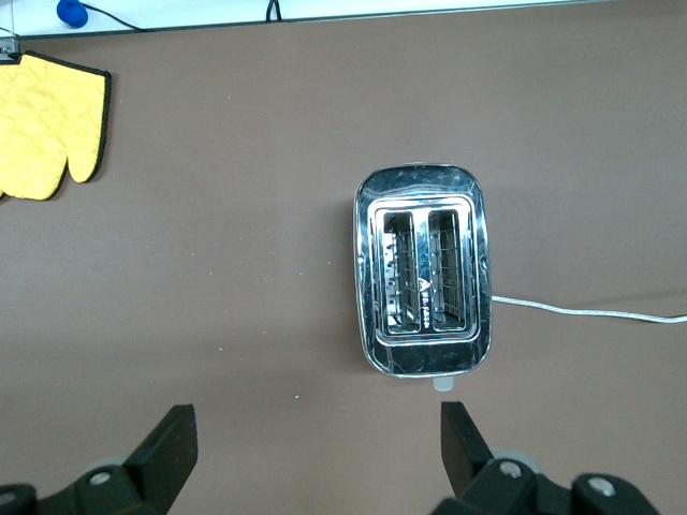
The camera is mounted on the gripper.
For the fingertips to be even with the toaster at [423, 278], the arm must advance 32.2 cm.
